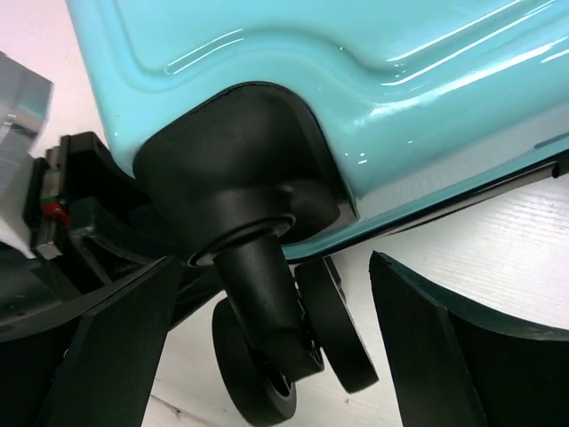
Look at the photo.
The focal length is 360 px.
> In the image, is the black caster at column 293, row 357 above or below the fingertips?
below
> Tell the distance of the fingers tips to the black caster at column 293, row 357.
approximately 3.9 cm
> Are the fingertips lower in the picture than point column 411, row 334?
no
